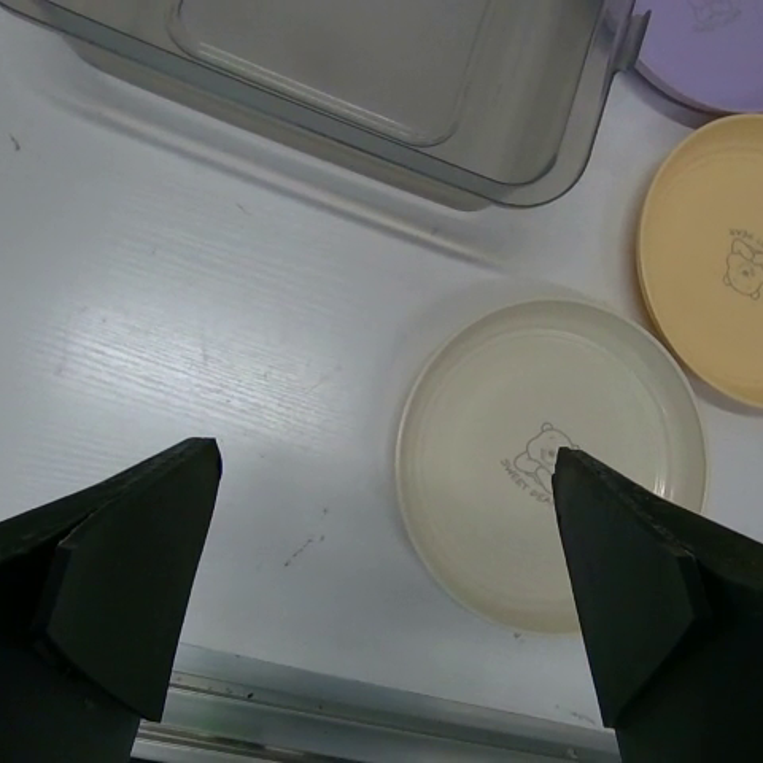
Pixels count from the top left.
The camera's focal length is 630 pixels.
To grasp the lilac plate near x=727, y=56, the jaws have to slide right.
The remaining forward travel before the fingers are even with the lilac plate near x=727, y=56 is 376 mm.
